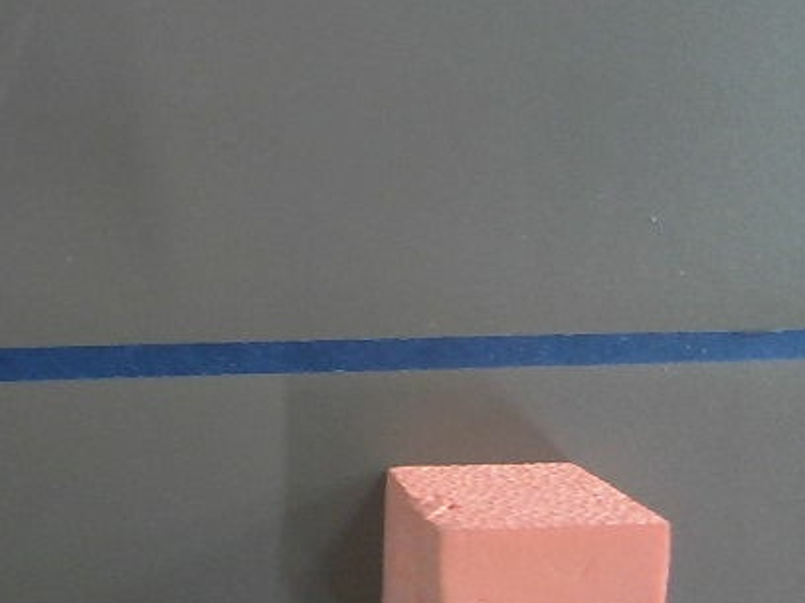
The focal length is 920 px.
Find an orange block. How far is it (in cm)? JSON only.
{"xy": [529, 566], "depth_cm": 21.8}
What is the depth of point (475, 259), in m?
0.284
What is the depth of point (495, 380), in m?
0.283
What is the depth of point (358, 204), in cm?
28.1
